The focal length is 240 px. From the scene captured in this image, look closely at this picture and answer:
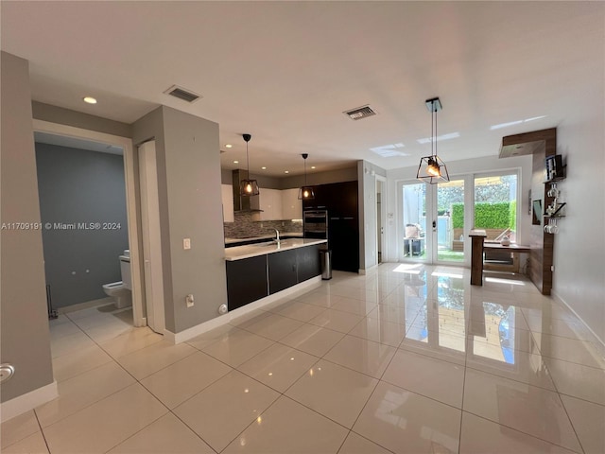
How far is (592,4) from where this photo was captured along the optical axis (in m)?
1.56

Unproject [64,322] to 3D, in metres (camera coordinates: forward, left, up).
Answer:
(3.62, 3.58, -1.43)

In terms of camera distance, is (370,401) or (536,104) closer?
(370,401)

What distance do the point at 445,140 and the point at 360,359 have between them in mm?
4184

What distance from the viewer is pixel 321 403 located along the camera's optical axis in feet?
6.14

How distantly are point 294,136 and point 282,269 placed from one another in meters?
2.33

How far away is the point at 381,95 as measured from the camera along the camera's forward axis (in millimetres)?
2674

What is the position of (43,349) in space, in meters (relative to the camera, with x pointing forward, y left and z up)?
(1.99, 2.14, -1.01)

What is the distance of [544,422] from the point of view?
64.7 inches

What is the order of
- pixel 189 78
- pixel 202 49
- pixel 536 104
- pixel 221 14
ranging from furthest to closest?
pixel 536 104 → pixel 189 78 → pixel 202 49 → pixel 221 14

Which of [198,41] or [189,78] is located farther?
[189,78]

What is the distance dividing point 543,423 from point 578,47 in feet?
9.49

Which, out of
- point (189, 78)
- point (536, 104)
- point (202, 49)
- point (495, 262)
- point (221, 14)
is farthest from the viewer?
point (495, 262)

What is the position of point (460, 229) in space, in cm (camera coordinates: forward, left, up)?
(643, -423, -6)

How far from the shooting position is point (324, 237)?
655 cm

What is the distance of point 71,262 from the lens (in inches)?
162

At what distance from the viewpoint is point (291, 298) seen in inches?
172

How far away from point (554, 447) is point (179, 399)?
2.59m

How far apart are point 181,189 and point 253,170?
4183mm

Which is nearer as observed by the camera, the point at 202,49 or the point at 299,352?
the point at 202,49

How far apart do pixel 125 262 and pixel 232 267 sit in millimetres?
1854

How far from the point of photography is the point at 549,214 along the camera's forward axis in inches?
151

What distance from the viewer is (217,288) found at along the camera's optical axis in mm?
3322
